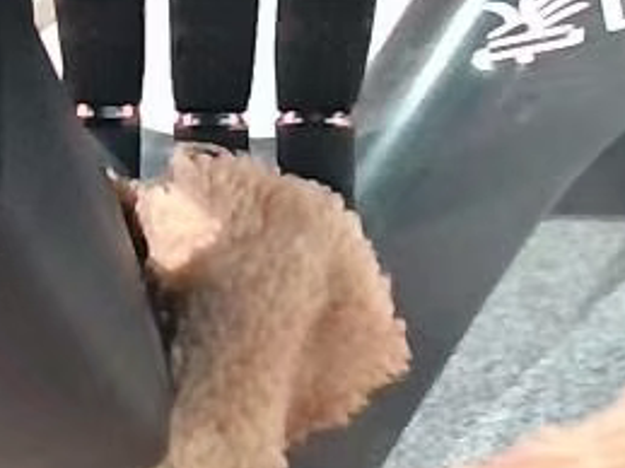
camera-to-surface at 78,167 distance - 0.069 meters
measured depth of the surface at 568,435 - 0.109 meters
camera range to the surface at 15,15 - 0.061 meters
